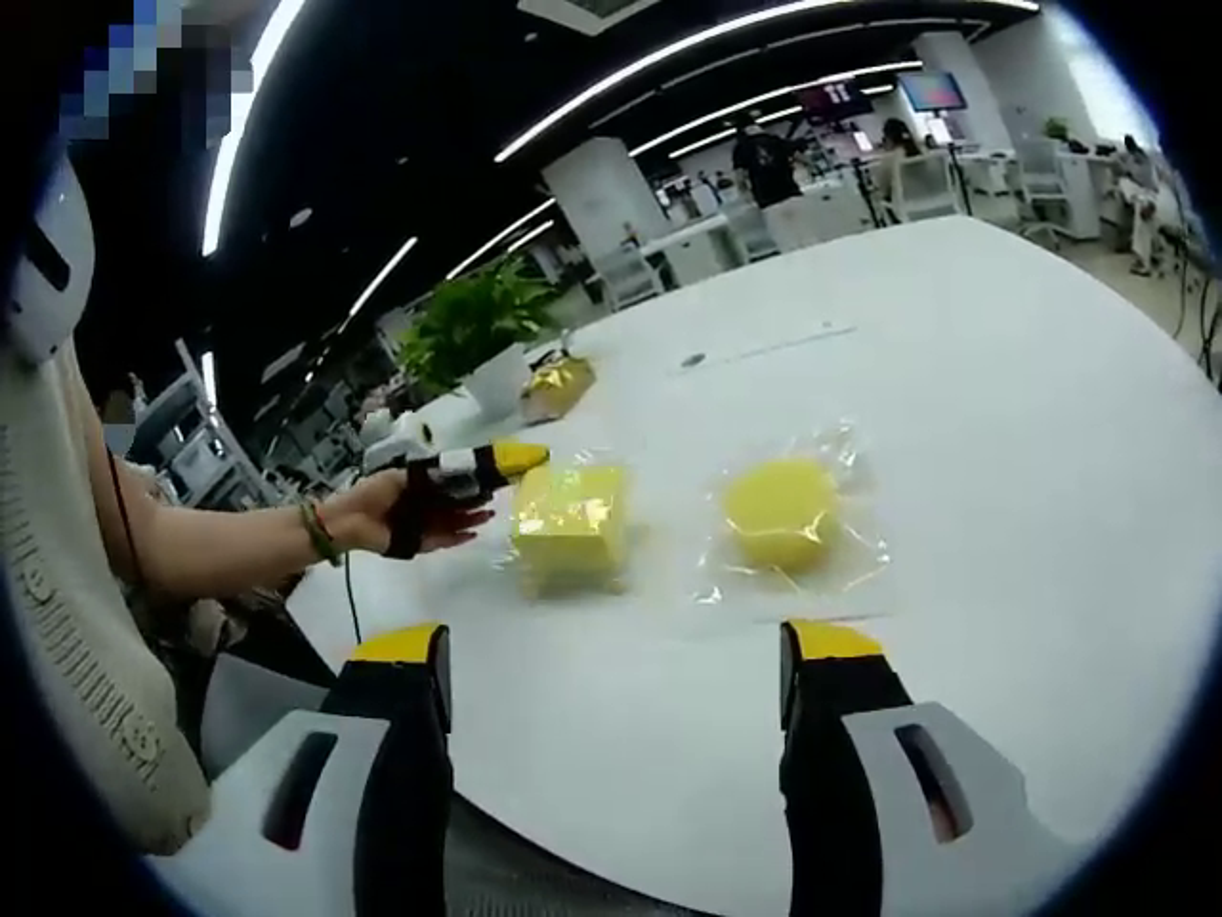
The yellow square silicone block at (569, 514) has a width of 3.5 inches.
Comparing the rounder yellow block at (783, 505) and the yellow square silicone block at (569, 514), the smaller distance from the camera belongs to the rounder yellow block.
